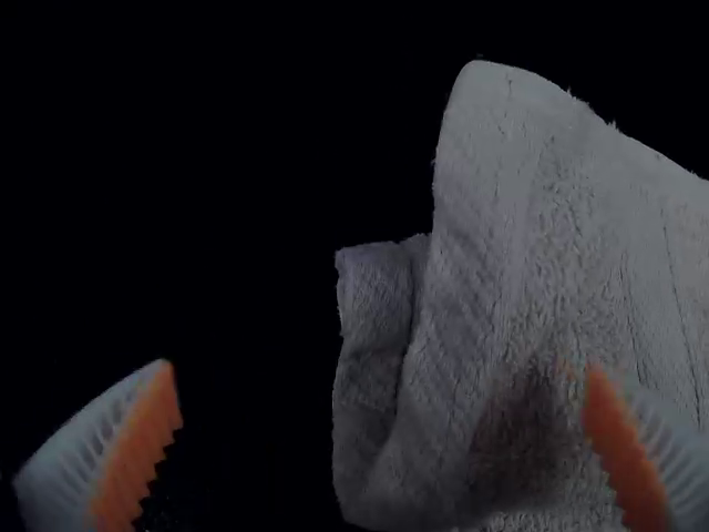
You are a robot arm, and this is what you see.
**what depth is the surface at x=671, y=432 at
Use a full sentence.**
From the viewpoint of this photo, the surface at x=671, y=432 is 10.2 cm away.

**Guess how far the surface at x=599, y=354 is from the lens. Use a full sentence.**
From the lens, the surface at x=599, y=354 is about 14.9 cm away.

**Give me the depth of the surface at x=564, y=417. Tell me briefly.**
The surface at x=564, y=417 sits 14.4 cm from the camera.

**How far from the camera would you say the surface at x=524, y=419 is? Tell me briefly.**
The depth at the surface at x=524, y=419 is 14.4 cm.

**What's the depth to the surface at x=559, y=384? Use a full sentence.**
The z-distance from the camera to the surface at x=559, y=384 is 14.6 cm.

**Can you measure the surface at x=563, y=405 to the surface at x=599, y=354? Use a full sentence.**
The straight-line distance between the surface at x=563, y=405 and the surface at x=599, y=354 is 1.7 cm.

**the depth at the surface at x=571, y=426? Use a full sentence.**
The z-distance from the camera to the surface at x=571, y=426 is 14.4 cm.

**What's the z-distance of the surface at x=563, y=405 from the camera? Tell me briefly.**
The surface at x=563, y=405 is at a depth of 14.5 cm.

